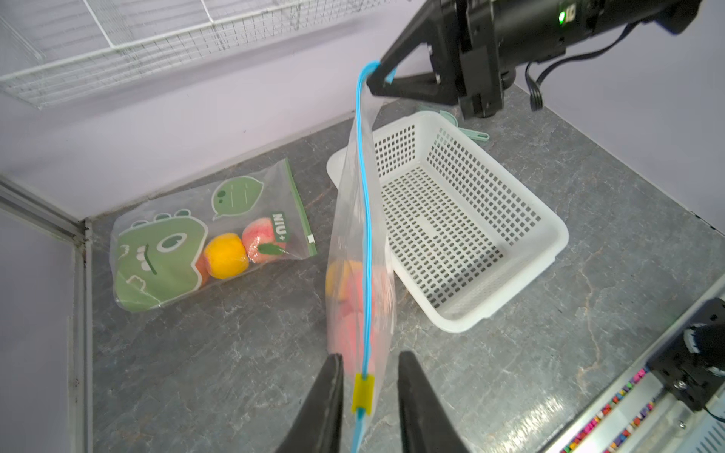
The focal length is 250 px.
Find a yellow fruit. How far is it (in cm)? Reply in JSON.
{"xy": [225, 253], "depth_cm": 42.3}
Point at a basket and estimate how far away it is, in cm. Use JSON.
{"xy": [477, 236], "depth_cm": 49.7}
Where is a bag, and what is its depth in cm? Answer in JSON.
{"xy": [202, 234], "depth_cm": 43.4}
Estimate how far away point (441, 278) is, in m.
0.457
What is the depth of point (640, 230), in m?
0.506
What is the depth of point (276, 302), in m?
0.449
